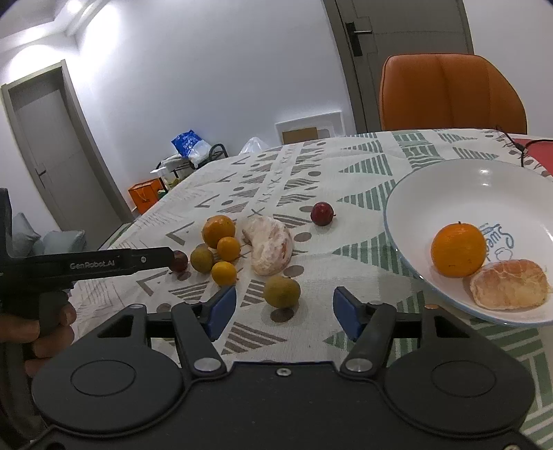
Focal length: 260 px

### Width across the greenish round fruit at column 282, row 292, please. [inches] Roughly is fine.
approximately 1 inch

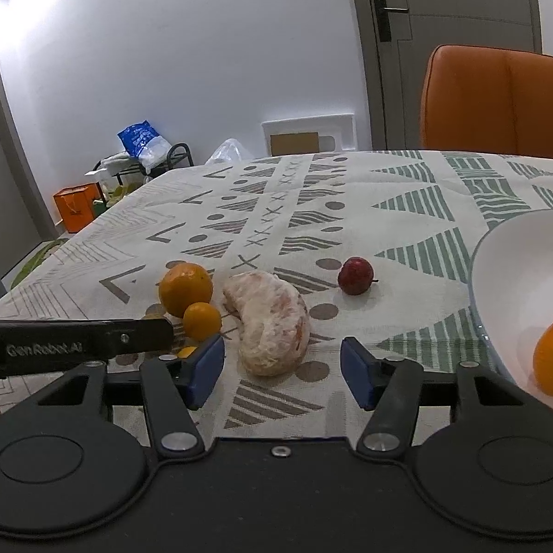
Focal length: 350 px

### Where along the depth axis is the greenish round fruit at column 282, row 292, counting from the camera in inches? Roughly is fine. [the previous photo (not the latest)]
approximately 7 inches

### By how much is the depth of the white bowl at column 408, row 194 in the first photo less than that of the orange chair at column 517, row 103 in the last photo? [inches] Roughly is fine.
13 inches

